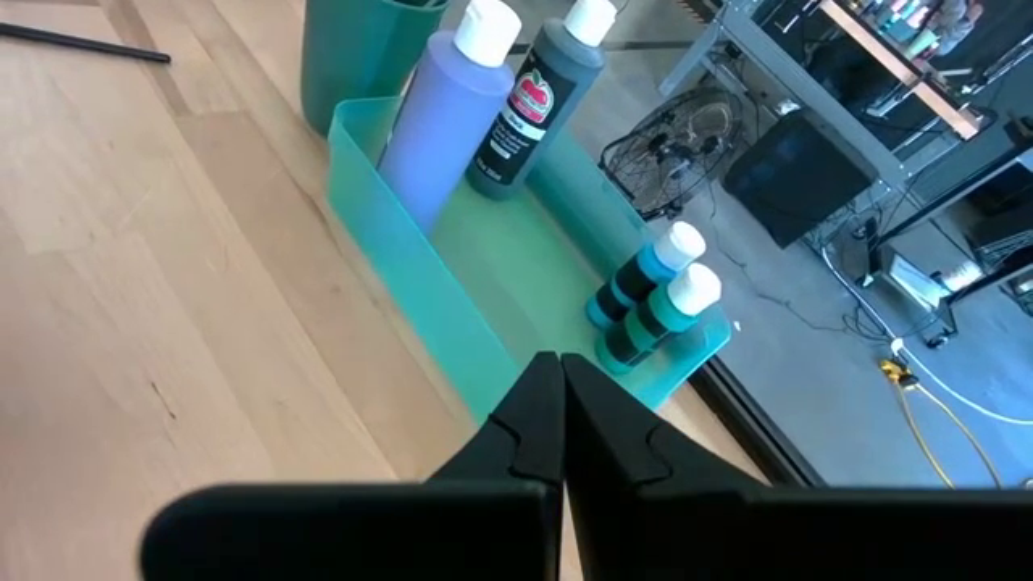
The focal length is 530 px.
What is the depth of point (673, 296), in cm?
33.3
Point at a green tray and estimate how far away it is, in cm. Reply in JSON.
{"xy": [493, 283], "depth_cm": 38.2}
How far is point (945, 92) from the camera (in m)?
2.299
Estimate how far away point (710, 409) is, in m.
0.416
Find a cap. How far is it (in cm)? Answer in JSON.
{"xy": [489, 26], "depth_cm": 25.5}
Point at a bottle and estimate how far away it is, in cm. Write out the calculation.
Position in the image: (460, 87)
Edge pixels: (411, 88), (486, 130)
Apparent size = √((486 - 411)² + (130 - 88)²) = 86 px
Physical size ≈ 4.4 cm
Distance = focal length × physical size / apparent size = 530 × 4.4 / 86 = 27.1 cm
